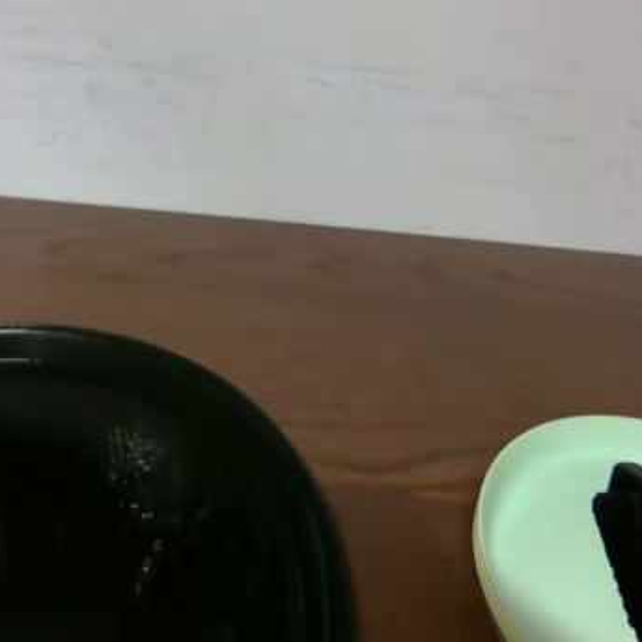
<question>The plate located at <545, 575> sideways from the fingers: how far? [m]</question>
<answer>0.125 meters right</answer>
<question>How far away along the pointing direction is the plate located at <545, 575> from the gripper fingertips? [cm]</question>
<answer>around 13.9 centimeters</answer>
